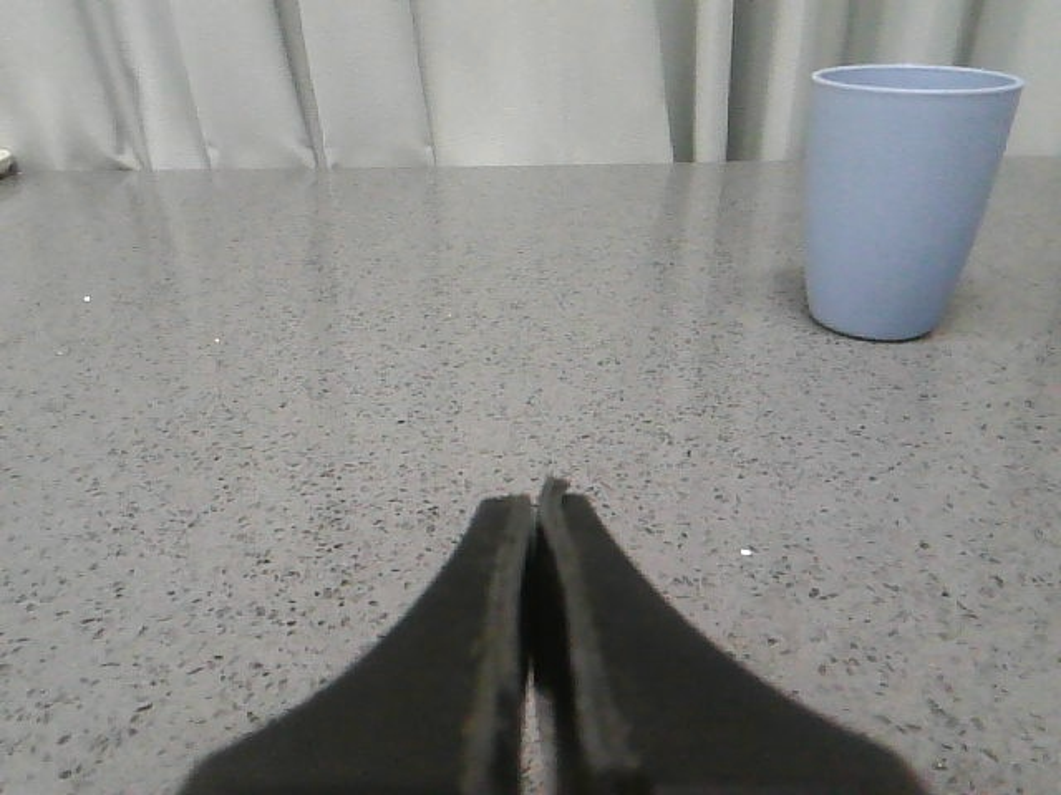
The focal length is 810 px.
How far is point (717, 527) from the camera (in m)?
0.239
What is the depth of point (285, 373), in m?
0.334
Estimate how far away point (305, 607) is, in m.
0.212
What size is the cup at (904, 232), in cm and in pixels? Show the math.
Actual size ≈ 12.0 cm
Edges: (896, 339), (918, 65)
Size in the image = √((918 - 896)² + (339 - 65)²) = 275 px
